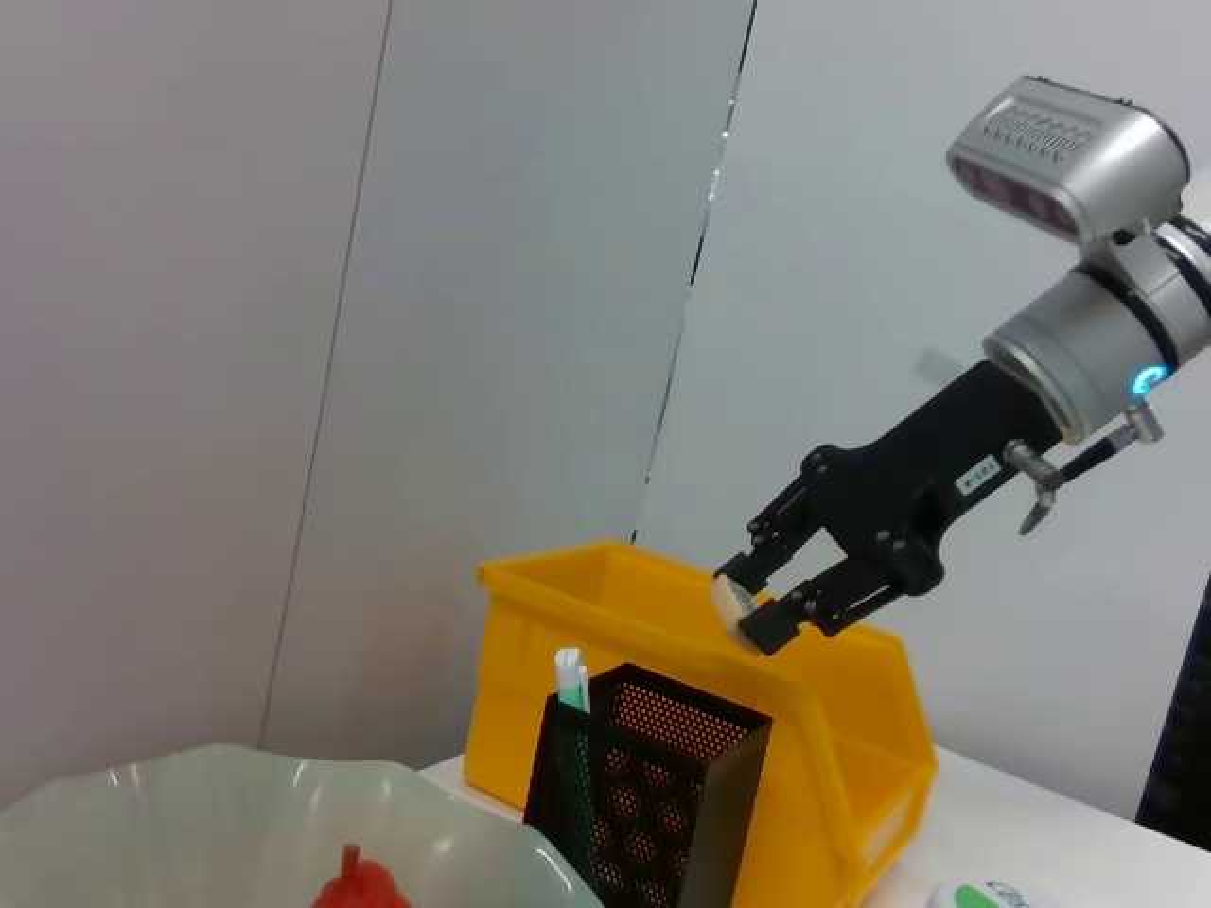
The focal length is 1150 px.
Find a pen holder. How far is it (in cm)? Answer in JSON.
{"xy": [646, 780], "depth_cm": 42.7}
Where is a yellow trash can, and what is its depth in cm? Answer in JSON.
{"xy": [835, 793], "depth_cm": 49.0}
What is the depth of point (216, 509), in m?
0.515
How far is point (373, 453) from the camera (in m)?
0.600
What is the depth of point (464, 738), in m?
0.745
